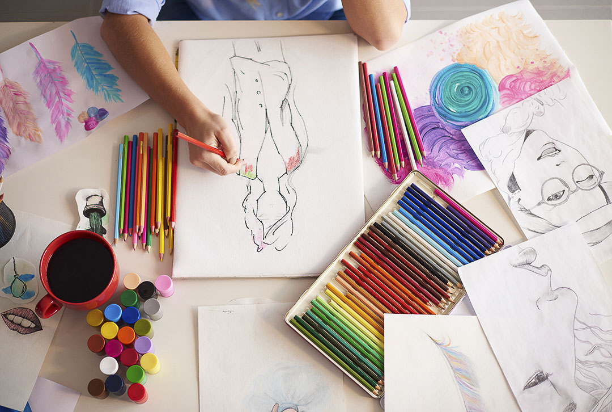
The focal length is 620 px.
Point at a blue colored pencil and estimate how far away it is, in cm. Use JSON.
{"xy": [132, 184], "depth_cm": 104.4}
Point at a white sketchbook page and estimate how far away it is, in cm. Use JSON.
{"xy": [310, 165], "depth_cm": 104.8}
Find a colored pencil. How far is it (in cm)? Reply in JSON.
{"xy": [119, 192], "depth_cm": 104.1}
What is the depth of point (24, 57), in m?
1.12
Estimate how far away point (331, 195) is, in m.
1.03
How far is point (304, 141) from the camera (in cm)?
106.1
